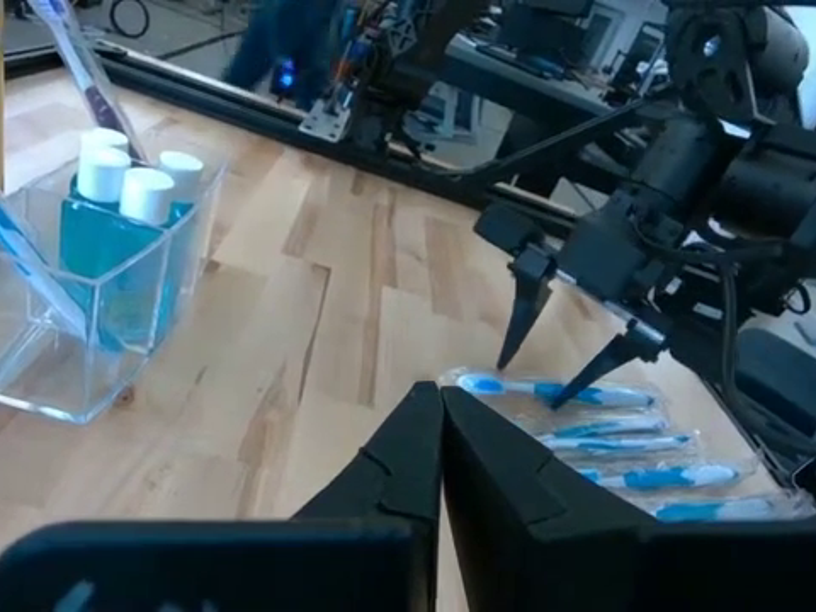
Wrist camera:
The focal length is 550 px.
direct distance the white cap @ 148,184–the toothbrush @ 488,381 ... 24.6 cm
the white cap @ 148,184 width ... 2.1 cm
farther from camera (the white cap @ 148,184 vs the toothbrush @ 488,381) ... The toothbrush
